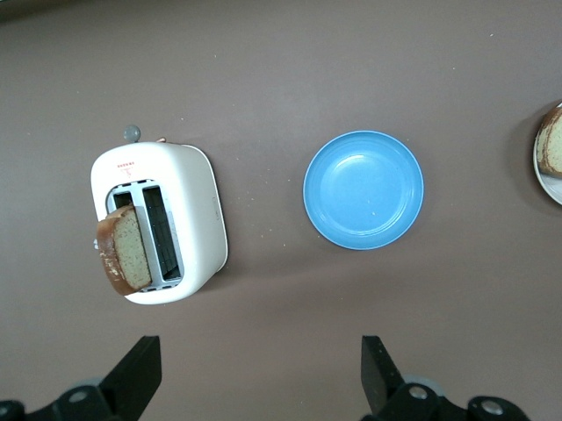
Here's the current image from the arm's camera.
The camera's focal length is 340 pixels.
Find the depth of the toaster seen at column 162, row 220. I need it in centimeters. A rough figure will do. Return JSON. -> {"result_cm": 49}
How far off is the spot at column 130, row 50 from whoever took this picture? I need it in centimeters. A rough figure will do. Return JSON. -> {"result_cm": 59}
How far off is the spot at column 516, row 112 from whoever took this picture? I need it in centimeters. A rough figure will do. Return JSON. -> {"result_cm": 56}
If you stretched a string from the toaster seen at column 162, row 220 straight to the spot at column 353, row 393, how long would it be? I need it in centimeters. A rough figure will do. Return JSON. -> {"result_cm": 47}
